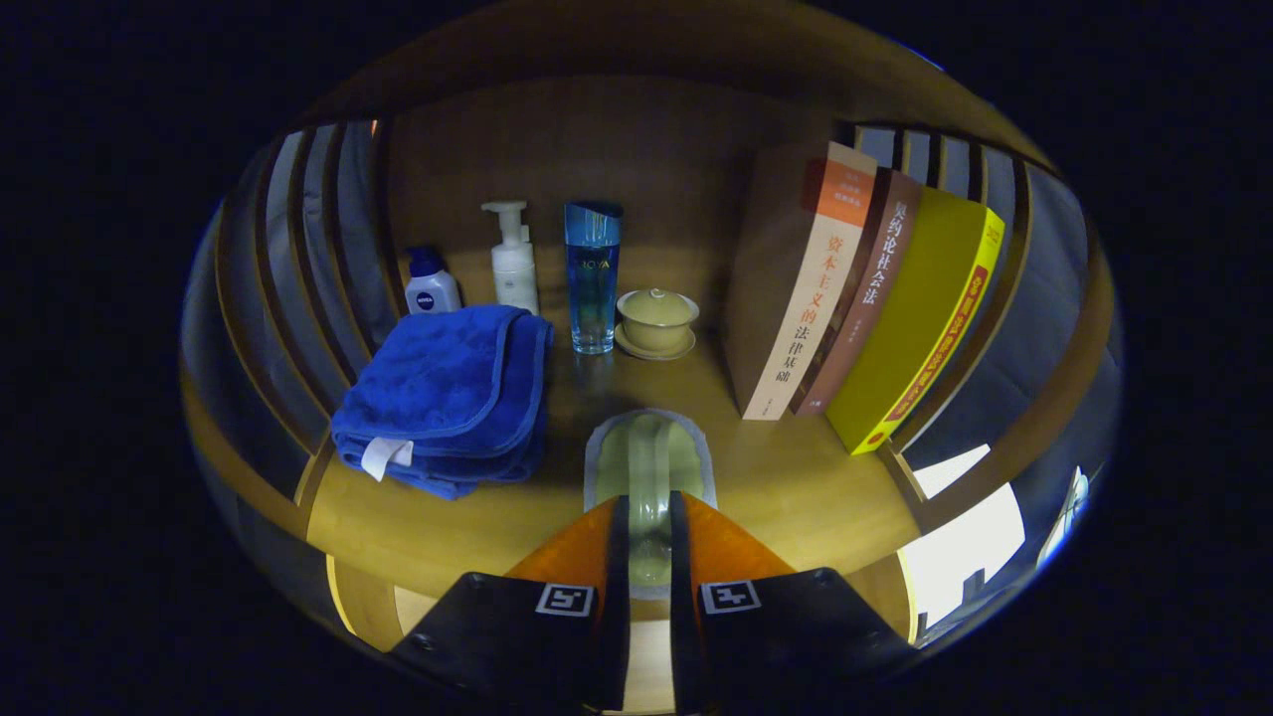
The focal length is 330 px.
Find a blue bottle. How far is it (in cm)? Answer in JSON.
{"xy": [594, 217], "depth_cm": 24.4}
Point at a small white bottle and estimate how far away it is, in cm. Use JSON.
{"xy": [510, 255], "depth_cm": 28.4}
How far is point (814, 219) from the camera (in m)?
0.17
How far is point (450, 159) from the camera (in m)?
0.22
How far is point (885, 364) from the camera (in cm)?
21.8
